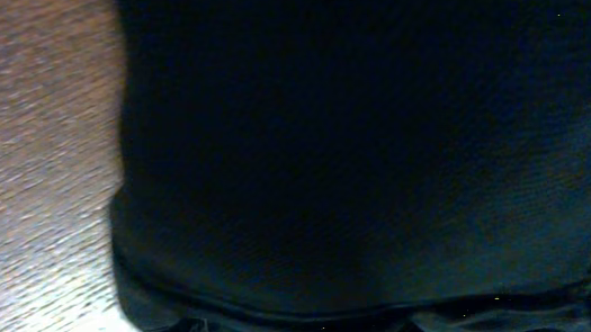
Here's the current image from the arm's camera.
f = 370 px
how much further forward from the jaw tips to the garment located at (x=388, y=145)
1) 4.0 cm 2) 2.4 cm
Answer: 1)
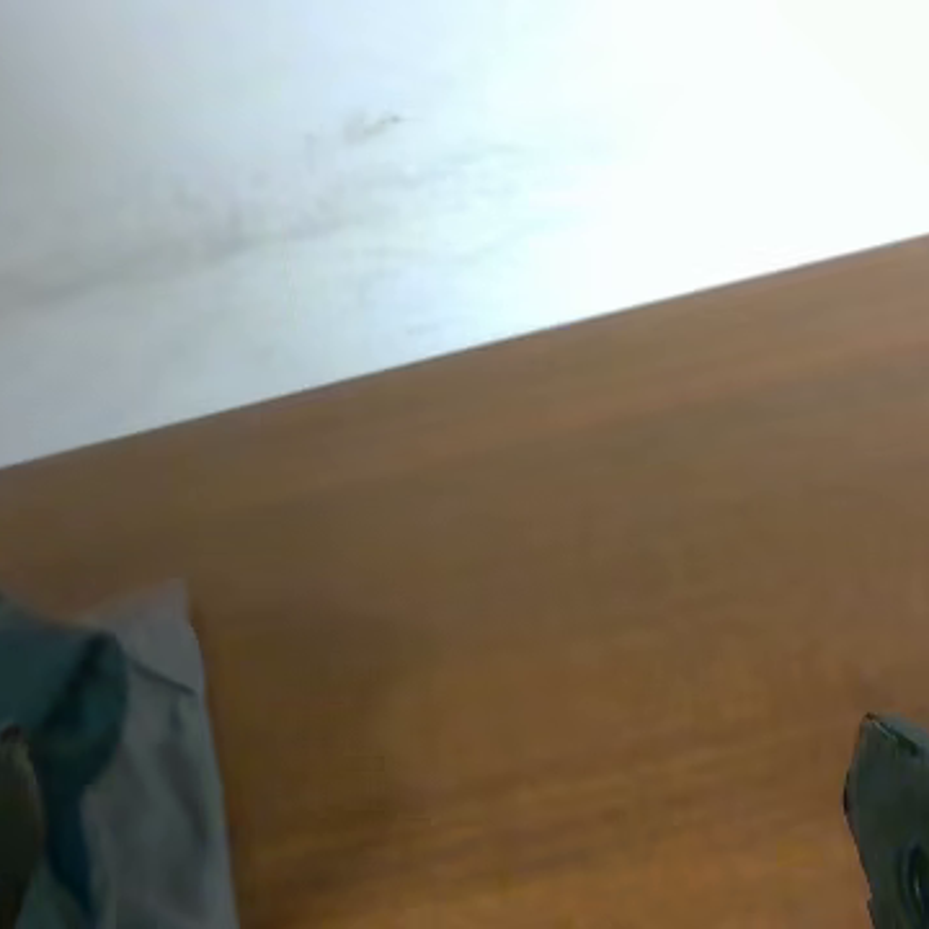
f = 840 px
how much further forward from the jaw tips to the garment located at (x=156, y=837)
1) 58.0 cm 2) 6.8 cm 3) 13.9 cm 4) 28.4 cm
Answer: 3)
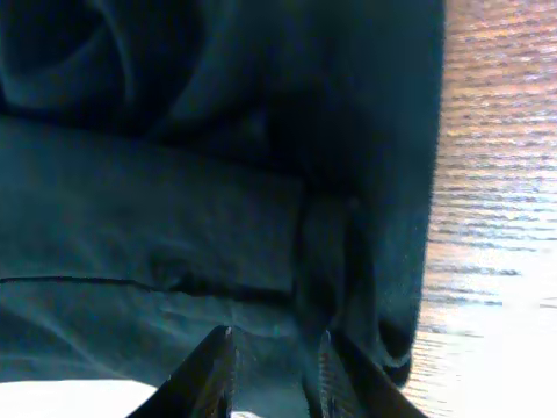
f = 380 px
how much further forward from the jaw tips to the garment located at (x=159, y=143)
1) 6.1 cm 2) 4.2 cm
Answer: 2)
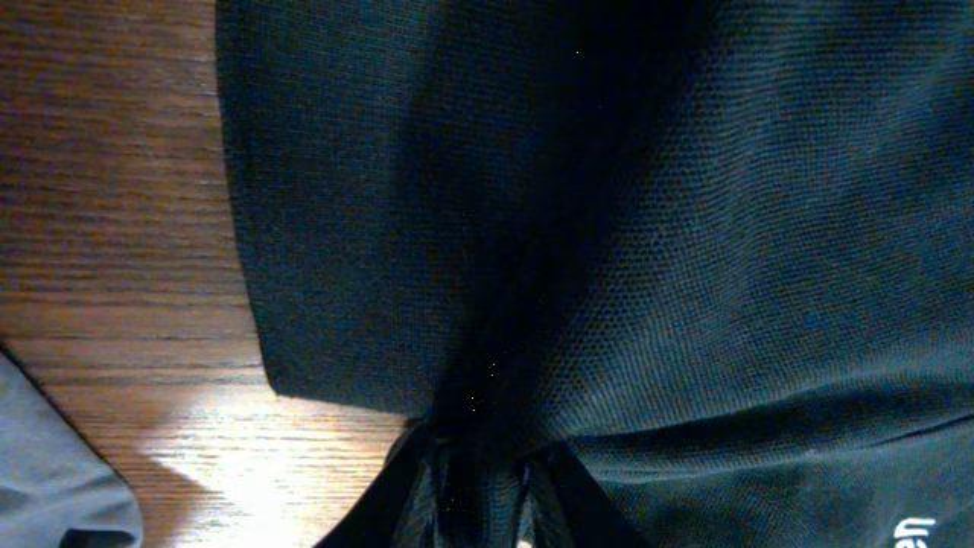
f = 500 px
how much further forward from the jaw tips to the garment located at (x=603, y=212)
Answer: 1.3 cm
